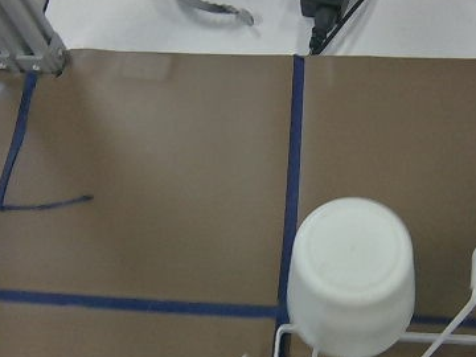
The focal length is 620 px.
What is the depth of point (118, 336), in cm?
45.0
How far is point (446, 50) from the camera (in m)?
0.62
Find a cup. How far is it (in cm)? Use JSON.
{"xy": [351, 283], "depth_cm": 28.8}
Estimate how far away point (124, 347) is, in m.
0.45
